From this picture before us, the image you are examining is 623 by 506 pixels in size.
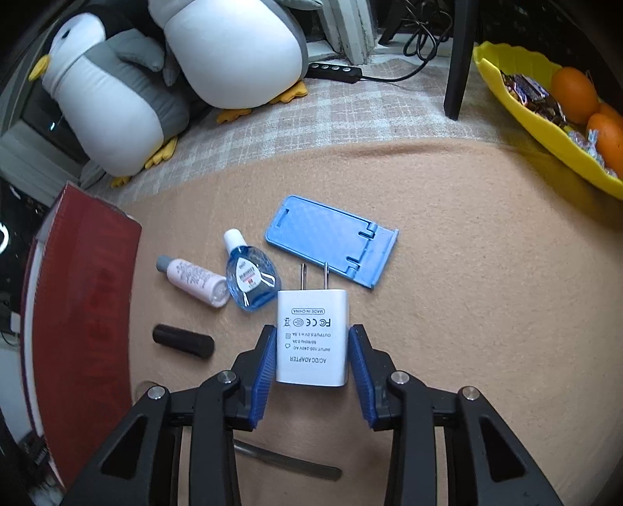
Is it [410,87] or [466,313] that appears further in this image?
[410,87]

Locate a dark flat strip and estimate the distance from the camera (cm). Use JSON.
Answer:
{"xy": [288, 463], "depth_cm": 11.2}

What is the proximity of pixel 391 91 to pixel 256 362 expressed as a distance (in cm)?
24.4

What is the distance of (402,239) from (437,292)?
0.121ft

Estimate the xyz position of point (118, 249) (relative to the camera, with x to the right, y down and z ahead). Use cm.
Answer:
(-18.5, -1.9, 17.3)

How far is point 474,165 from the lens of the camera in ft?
0.436

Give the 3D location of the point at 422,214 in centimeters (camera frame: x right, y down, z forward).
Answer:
(6.8, -3.4, 13.4)

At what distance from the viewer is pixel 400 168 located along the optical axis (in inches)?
5.78

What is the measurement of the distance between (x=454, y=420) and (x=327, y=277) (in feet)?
0.322

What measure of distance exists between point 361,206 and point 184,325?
0.151 meters

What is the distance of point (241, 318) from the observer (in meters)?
0.147

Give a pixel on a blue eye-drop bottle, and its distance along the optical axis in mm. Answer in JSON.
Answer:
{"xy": [249, 278], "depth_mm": 134}

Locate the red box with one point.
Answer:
(86, 304)

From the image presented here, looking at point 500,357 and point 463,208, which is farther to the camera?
point 463,208

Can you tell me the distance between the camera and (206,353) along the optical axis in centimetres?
13.9

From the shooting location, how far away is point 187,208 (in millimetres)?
191

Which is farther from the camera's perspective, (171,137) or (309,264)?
(171,137)

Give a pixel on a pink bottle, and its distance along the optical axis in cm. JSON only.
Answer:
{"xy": [193, 280], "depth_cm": 14.1}

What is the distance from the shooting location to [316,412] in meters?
0.119

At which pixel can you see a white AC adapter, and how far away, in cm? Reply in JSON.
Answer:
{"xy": [312, 337], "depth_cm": 11.0}

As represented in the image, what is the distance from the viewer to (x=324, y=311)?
11.2cm

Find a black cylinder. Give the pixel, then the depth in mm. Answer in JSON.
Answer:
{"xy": [183, 341], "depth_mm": 138}

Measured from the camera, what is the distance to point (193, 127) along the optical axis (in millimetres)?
242
